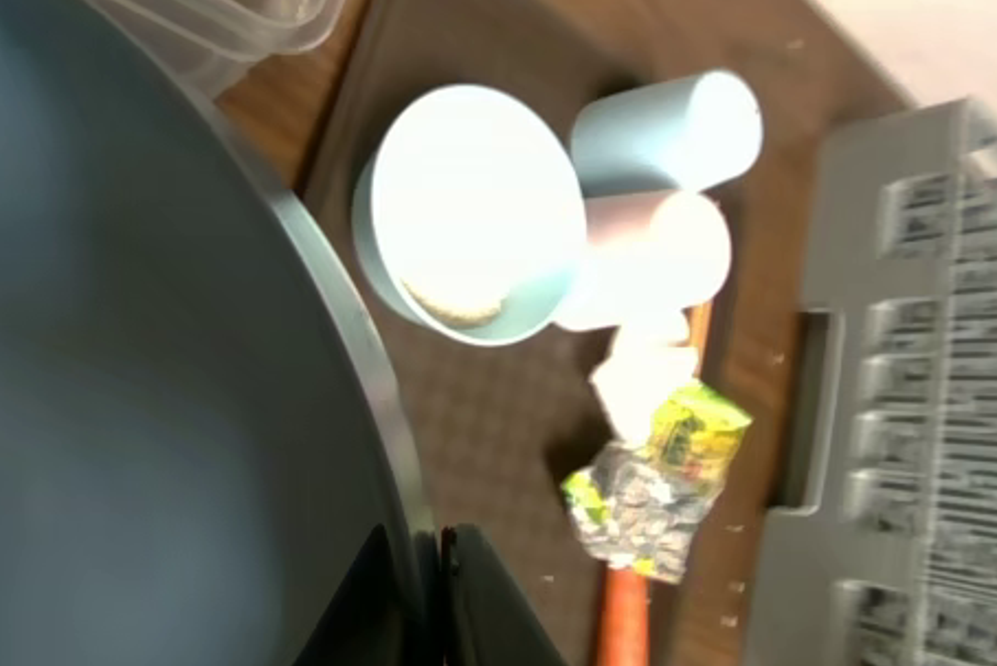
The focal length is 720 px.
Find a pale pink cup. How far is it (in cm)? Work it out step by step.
Location: (657, 256)
Edge pixels: (580, 266), (730, 246)
Apparent size = √((730 - 580)² + (266 - 246)²) = 151 px
True size ≈ 7.4 cm
Depth = focal length × true size / apparent size = 720 × 7.4 / 151 = 35.3 cm
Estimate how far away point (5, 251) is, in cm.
11.7
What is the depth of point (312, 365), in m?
0.10
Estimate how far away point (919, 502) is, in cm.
43.0
